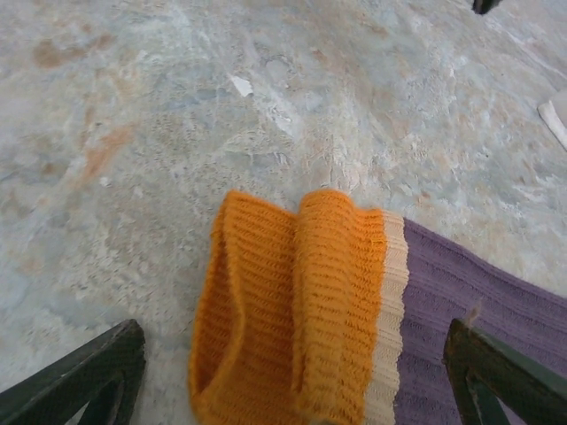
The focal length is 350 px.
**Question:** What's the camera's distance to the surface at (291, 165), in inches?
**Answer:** About 5.9 in from the camera.

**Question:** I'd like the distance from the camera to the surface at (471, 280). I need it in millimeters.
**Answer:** About 158 mm.

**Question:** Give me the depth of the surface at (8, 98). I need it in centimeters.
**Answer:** Roughly 11.2 cm from the viewpoint.

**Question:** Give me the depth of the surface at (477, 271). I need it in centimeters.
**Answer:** Estimated at 16.3 cm.

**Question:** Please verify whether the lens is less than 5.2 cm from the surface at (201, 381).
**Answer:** nope

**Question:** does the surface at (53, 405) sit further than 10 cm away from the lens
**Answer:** nope

